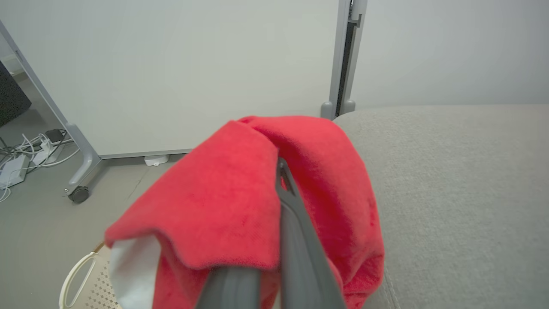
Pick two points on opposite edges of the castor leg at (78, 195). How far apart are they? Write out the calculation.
Actual size ≈ 7.0 cm
Edge pixels: (73, 202), (87, 187)
Apparent size = sqrt((87 - 73)^2 + (202 - 187)^2) = 21 px
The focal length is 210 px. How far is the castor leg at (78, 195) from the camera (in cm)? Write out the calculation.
Distance = focal length * actual size / apparent size = 210 * 7.0 / 21 = 70.0 cm
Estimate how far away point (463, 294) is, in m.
0.18
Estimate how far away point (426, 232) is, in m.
0.23
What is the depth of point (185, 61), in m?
0.63
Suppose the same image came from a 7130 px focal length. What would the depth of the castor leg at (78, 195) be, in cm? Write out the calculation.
Distance = focal length * actual size / apparent size = 7130 * 7.0 / 21 = 2376.7 cm
